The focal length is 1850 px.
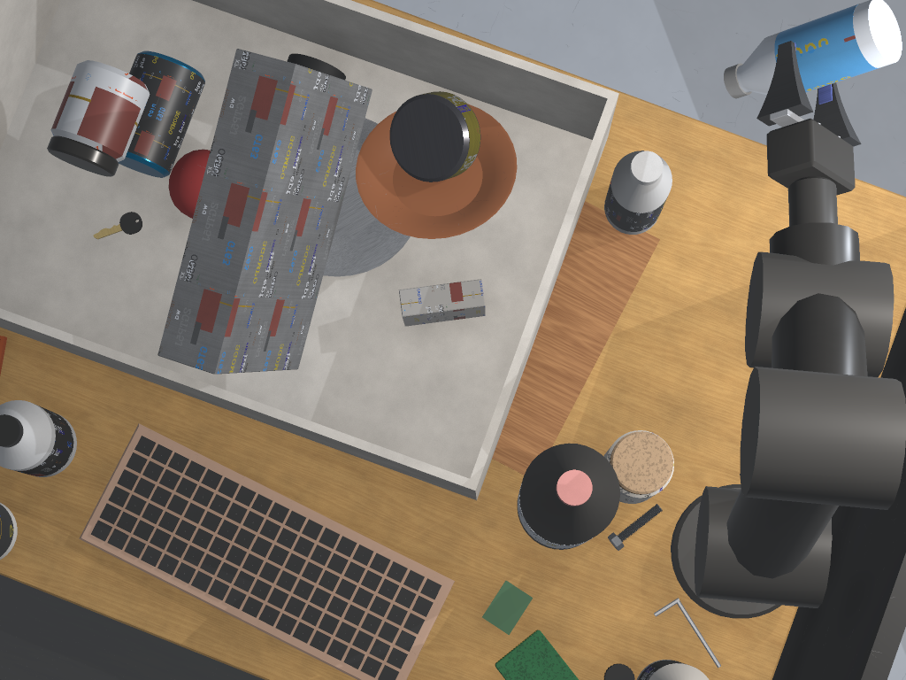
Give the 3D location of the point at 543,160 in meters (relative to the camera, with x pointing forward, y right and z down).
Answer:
(1.917, 0.094, -0.186)

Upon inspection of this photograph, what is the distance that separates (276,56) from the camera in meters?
1.938

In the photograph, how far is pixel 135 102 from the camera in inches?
70.34

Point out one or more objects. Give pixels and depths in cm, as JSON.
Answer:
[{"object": "bottle", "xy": [825, 50], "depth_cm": 163.2}, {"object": "box", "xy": [442, 302], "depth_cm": 183.0}]

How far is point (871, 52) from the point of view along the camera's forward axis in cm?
161.1

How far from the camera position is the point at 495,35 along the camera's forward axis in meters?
2.726

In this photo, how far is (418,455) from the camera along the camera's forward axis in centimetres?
187.7

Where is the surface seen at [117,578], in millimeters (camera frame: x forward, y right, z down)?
(1869, -339, 241)

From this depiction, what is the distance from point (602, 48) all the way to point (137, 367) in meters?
1.207

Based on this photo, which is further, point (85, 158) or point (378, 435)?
point (378, 435)

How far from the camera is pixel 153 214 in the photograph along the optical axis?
191.7 centimetres

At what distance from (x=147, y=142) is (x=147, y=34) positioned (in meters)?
0.169

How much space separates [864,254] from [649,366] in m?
0.250

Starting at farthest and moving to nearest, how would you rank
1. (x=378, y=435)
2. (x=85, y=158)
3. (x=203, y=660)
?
(x=203, y=660), (x=378, y=435), (x=85, y=158)

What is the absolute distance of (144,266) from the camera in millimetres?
1909

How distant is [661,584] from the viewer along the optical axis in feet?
6.093

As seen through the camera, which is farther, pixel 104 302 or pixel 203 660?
pixel 203 660

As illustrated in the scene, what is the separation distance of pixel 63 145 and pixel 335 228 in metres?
0.290
